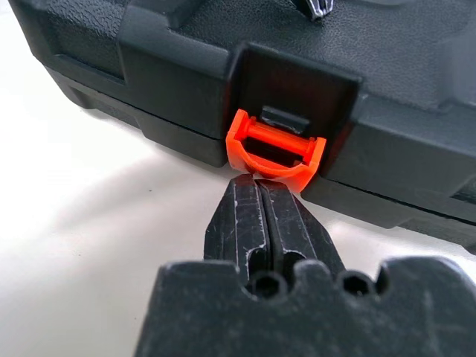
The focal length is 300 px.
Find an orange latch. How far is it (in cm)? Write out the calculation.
Pixel: (296, 176)
Edges: (227, 136), (317, 167)
Apparent size = √((317 - 227)² + (167 - 136)²) = 95 px
Actual size ≈ 2.6 cm
Distance = focal length · actual size / apparent size = 300 · 2.6 / 95 = 8.2 cm
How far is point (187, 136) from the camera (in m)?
0.106
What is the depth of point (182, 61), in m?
0.075
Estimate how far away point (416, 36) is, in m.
0.085
